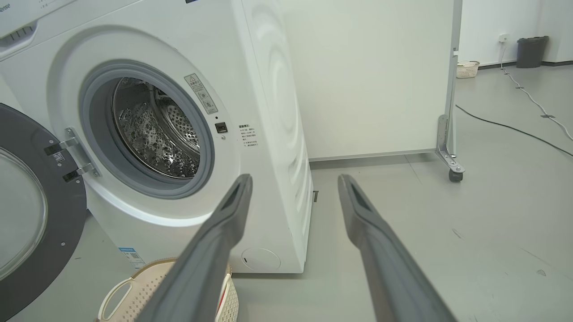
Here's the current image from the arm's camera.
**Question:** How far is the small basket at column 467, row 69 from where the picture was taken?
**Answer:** Roughly 231 centimeters

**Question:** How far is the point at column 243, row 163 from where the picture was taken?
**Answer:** Roughly 45 centimeters

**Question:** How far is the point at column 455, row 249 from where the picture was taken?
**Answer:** Roughly 60 centimeters

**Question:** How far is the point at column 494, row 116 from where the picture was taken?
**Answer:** Roughly 131 centimeters

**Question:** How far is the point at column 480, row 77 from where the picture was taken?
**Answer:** Roughly 224 centimeters

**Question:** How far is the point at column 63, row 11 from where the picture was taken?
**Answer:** Roughly 36 centimeters

